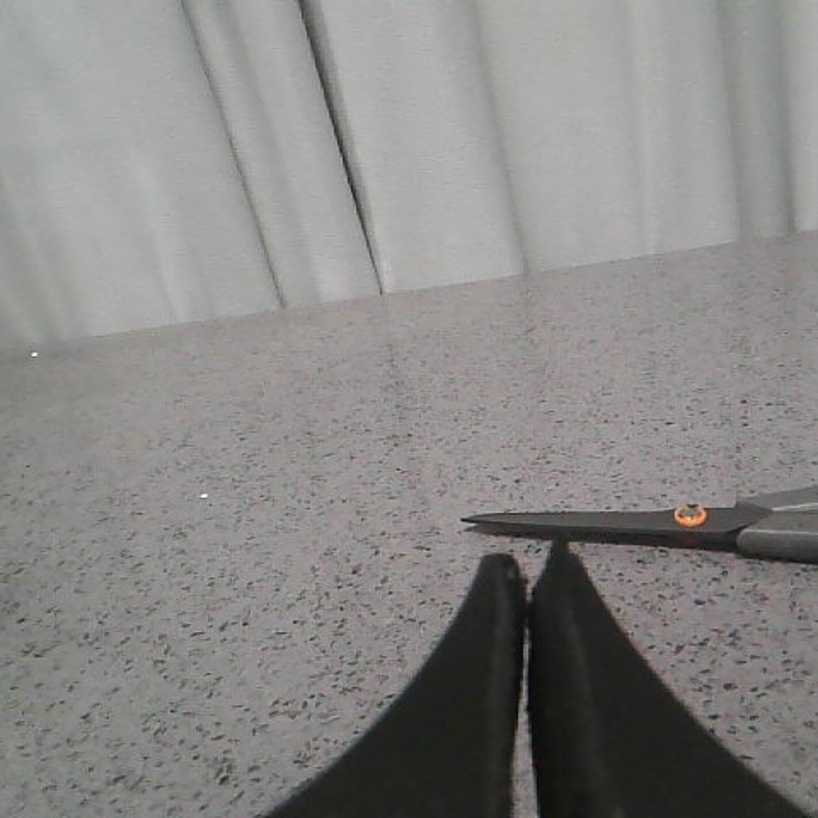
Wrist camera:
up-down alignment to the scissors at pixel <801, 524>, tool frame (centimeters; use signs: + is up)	-6.2
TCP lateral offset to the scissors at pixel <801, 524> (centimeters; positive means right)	8.6
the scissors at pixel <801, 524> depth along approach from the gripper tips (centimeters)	12.8
